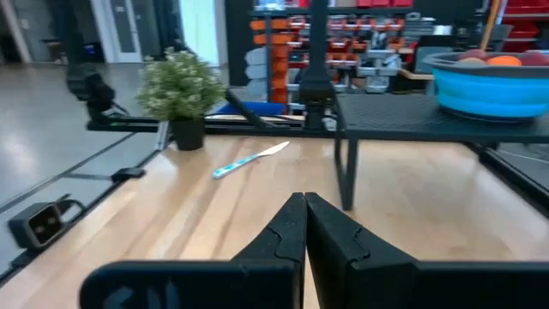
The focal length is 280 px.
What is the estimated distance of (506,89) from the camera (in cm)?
36.0

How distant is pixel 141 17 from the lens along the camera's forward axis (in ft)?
15.263

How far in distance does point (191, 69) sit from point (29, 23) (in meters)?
6.345

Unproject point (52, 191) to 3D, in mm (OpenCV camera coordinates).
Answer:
(-1662, 271, 2039)

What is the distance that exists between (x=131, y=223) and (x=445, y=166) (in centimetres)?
60.0

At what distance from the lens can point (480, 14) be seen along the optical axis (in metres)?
3.867

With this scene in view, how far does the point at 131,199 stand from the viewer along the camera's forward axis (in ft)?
1.548

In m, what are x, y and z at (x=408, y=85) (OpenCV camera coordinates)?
(1.057, -0.557, 2.185)

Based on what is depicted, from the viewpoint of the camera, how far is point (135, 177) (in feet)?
1.760

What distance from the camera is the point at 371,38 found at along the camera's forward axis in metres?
2.127

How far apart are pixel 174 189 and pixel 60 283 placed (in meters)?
0.214

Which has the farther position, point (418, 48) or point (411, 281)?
point (418, 48)

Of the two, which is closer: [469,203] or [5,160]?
[469,203]

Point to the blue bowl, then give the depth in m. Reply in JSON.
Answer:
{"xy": [491, 85], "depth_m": 0.364}

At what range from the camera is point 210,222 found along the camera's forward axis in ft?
1.357

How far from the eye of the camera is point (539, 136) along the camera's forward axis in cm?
35.1

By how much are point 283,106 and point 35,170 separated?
2229 mm

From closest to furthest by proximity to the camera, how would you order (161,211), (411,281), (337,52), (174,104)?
1. (411,281)
2. (161,211)
3. (174,104)
4. (337,52)
